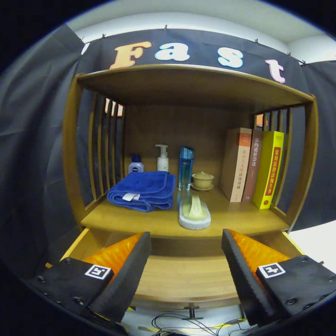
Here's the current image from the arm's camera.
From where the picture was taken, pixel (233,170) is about 18.6 in away.
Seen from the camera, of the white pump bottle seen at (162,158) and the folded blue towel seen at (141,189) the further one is the white pump bottle.
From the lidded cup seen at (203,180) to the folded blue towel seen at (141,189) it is 9.3 in.
